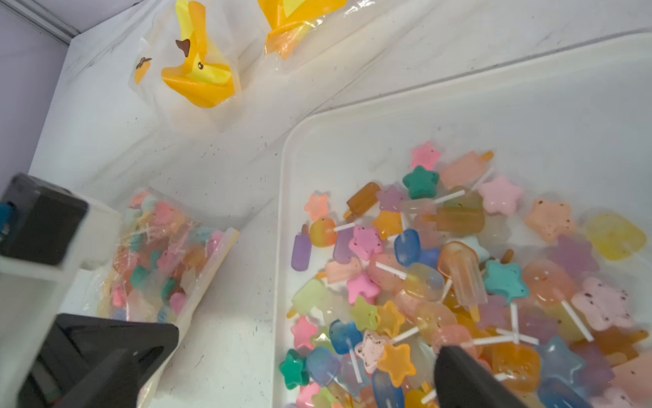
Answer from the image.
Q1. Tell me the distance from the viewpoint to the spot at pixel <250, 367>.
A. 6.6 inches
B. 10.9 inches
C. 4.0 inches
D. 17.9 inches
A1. B

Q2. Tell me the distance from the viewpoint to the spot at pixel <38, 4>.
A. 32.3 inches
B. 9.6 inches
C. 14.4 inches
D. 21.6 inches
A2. D

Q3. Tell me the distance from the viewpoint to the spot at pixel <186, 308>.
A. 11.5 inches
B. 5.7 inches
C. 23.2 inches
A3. A

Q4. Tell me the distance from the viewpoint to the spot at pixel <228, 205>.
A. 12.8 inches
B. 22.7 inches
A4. A

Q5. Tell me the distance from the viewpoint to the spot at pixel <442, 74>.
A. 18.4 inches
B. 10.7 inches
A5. B

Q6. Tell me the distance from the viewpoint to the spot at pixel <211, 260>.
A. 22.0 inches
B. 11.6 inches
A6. B

